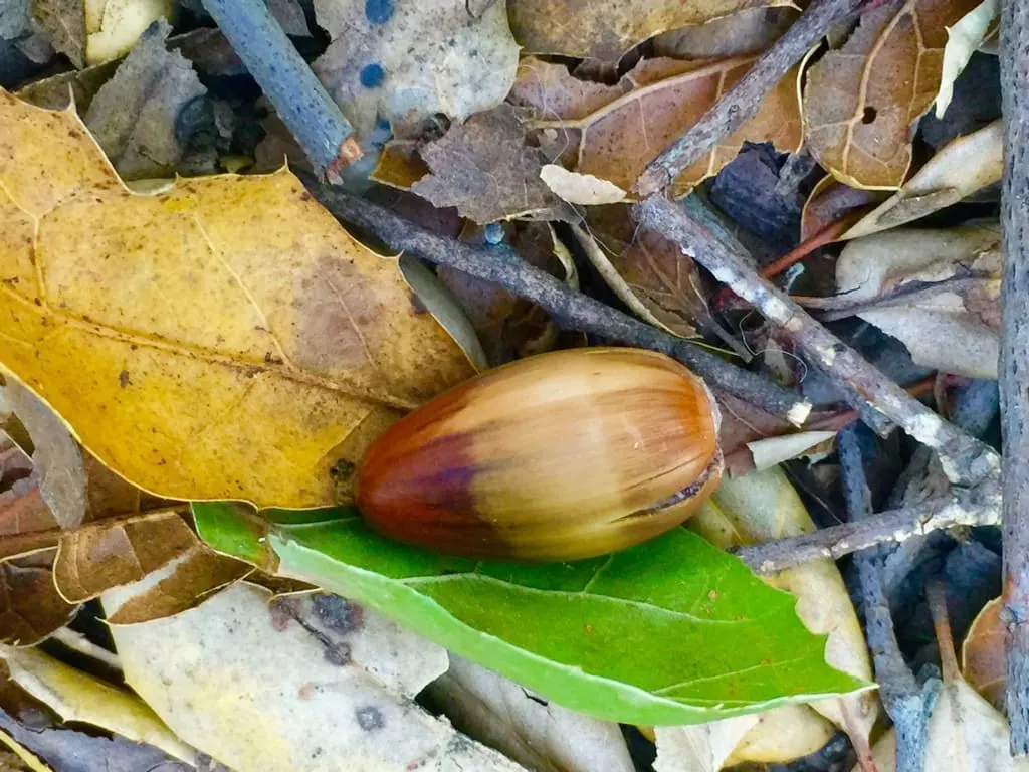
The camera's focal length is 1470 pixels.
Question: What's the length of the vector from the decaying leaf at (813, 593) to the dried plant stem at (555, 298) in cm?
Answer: 3.3 centimeters

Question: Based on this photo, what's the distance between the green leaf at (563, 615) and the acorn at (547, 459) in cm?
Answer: 1.2 centimeters

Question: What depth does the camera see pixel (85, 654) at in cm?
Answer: 12.4 centimeters

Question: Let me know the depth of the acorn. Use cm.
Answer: 10.6 centimeters

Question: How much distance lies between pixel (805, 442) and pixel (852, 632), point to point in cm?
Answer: 1.6 centimeters

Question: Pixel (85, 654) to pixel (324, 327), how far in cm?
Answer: 3.7 centimeters

